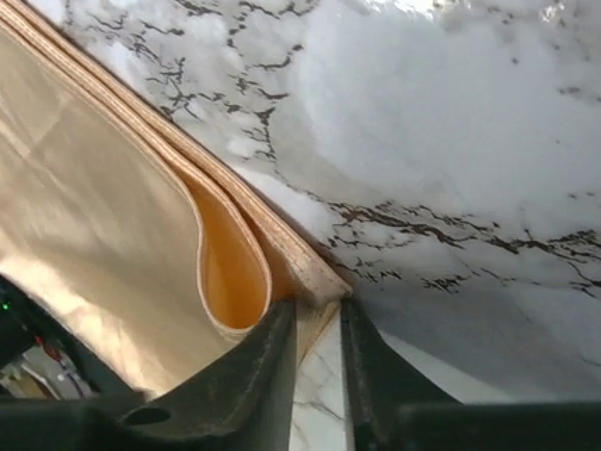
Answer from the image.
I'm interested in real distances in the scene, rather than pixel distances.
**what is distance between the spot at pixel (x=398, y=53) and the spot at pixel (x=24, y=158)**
I'd say 22.5 cm.

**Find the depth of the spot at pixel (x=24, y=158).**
It's roughly 26.5 cm from the lens.

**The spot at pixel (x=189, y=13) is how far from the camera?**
I'd say 12.6 cm.

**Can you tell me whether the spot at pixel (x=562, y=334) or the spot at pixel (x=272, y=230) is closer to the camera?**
I'd say the spot at pixel (x=562, y=334).

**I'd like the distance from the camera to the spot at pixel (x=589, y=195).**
It's about 8.3 cm away.

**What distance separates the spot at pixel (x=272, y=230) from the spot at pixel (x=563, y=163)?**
My estimate is 8.3 cm.

